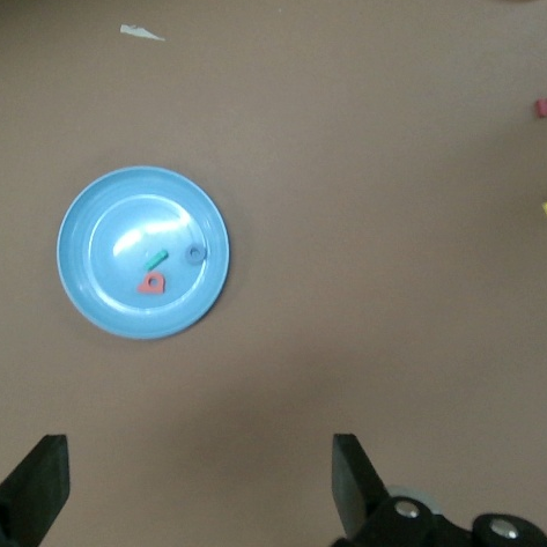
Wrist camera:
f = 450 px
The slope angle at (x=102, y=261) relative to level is 2°.
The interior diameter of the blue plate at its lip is 7.4 inches.
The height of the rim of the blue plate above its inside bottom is 0.7 inches.
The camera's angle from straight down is 7°.
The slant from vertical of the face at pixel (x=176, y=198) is 66°.
